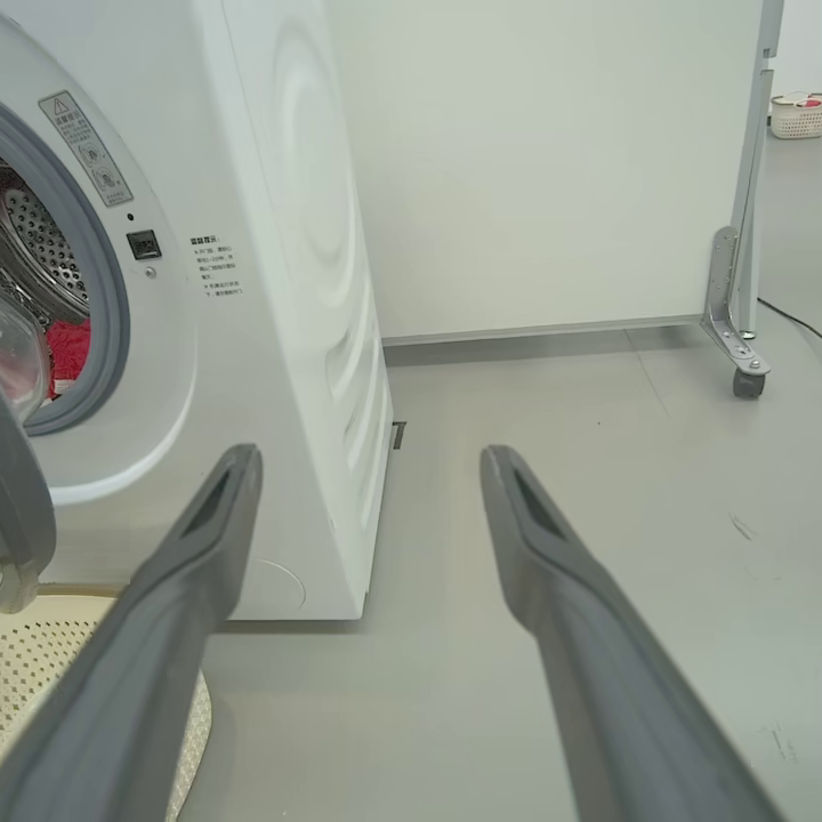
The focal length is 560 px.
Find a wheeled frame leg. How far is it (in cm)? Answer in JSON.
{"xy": [752, 367], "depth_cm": 83.9}
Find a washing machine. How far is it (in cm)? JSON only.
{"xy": [103, 144], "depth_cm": 37.3}
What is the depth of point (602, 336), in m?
1.127
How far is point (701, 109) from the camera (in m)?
0.775
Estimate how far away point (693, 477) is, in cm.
74.5
